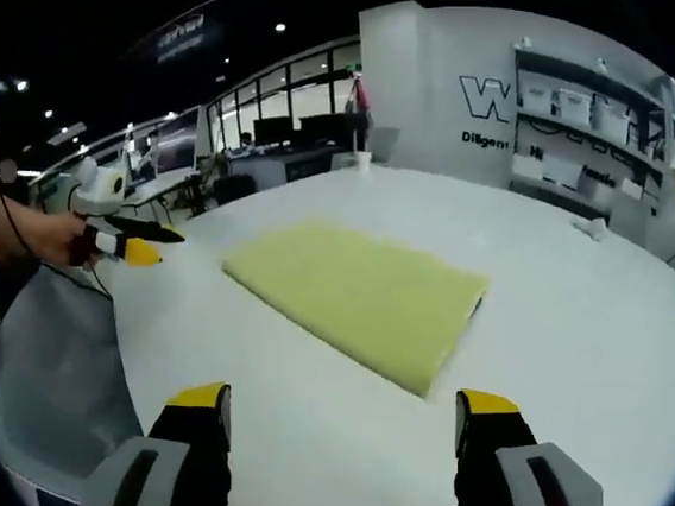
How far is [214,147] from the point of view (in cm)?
538.6

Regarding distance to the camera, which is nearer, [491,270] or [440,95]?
[491,270]

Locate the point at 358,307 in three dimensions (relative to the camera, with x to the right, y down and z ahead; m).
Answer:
(0.025, 0.066, 0.300)

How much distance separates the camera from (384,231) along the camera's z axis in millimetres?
493

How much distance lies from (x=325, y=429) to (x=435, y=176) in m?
1.047

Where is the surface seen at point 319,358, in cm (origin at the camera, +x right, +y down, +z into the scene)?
(-1.8, 10.5, 23.5)

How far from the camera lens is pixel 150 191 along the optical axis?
2.175ft

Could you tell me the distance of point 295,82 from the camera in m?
3.809

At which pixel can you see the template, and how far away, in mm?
(354, 297), 317 mm

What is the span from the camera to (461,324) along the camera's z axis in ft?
0.836

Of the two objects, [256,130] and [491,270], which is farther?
[256,130]

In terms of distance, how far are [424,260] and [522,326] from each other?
0.184 m

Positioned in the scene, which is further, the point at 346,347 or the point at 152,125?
the point at 152,125

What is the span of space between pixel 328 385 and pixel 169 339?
22.0cm

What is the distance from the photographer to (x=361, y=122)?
98.79 inches

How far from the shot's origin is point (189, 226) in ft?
2.111

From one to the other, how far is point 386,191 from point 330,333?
596 mm

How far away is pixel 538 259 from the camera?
0.372m
